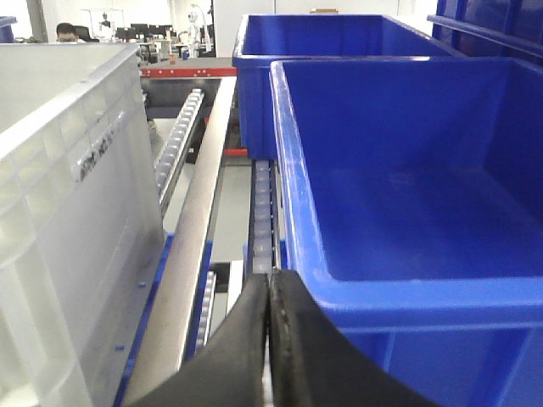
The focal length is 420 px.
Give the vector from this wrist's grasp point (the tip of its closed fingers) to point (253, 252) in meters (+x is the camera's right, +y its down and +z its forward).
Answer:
(-0.020, 0.046, 0.376)

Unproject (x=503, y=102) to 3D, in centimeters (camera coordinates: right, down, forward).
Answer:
(33.2, -12.3, 60.4)

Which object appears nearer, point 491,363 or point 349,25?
point 491,363

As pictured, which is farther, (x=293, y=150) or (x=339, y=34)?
(x=339, y=34)

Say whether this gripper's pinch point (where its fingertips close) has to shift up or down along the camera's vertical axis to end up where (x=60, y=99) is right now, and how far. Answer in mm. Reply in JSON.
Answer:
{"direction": "up", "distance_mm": 84}

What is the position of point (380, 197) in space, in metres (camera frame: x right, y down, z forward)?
(0.154, 0.014, 0.587)

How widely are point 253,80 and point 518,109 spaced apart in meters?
0.376

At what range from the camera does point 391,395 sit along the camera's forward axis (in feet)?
0.195

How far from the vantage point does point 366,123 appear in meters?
0.631

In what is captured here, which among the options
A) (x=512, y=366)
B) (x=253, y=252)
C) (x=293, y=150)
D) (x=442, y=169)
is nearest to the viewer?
(x=512, y=366)

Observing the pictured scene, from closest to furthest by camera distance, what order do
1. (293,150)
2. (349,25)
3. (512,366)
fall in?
1. (512,366)
2. (293,150)
3. (349,25)

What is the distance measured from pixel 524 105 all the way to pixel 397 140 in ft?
0.553

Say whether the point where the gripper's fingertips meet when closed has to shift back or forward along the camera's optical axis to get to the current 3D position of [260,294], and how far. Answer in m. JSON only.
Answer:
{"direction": "back", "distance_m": 0.026}

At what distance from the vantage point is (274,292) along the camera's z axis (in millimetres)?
109

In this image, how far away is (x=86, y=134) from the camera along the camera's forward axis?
0.285 meters

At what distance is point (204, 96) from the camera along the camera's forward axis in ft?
3.373

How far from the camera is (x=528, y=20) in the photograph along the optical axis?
58.8cm

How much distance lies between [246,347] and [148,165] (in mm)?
402

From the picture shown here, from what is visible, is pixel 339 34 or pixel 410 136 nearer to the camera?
pixel 410 136

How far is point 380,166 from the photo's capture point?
66.3 cm

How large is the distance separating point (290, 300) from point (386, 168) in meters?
0.601

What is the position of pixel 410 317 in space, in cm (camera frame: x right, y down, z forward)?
(5.8, 5.4, 17.6)

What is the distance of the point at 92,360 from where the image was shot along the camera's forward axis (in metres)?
0.311

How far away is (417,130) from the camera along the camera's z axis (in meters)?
0.636

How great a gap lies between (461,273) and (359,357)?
1.404ft

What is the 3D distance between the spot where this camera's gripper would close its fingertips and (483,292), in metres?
0.112

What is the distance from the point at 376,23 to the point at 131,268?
2.547 ft
